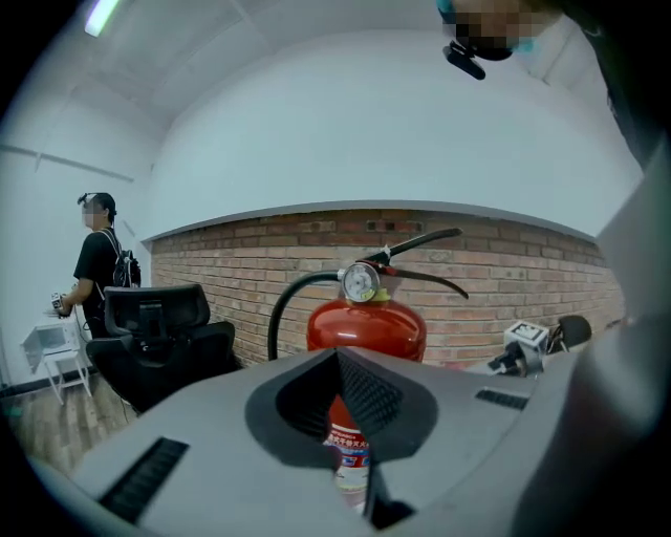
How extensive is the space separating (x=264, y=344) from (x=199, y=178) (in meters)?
1.071

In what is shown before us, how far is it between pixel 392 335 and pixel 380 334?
0.037ft

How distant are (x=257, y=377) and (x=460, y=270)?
0.738m

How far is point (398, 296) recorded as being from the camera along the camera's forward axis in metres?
0.611

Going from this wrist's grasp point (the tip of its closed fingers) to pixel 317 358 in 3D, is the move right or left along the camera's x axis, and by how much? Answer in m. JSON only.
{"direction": "left", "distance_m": 0.019}

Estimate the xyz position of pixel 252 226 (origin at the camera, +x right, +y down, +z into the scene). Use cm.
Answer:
(-44.2, -23.8, 78.8)

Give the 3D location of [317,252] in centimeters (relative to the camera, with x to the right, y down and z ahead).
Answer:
(-7.4, -7.8, 69.6)

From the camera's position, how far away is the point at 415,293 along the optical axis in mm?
595

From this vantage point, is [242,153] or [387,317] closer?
[387,317]

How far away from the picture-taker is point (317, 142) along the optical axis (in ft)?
1.760

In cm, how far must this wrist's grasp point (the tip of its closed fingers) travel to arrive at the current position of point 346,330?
2.4

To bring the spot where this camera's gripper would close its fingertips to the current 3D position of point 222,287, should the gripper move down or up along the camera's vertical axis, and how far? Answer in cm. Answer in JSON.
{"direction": "down", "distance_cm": 5.6}

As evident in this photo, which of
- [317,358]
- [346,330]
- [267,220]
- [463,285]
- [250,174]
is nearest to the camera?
[317,358]

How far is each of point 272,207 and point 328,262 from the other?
330 mm

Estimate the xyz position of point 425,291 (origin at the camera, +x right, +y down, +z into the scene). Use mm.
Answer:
(369, 86, 585)

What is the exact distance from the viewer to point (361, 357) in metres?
0.094

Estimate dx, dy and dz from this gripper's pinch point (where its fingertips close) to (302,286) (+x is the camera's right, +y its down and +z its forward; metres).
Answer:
(-0.048, -0.032, 0.090)

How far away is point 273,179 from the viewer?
586mm

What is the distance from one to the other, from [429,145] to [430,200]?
23.1 centimetres

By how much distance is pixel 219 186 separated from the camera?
671mm

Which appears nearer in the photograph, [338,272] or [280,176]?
[338,272]

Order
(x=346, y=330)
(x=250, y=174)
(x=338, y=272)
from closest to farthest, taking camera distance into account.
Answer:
1. (x=346, y=330)
2. (x=338, y=272)
3. (x=250, y=174)

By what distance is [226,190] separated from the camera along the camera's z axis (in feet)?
2.151

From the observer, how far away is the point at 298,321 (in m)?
0.717

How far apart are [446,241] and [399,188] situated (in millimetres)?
298

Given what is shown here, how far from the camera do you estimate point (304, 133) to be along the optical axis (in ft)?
1.800
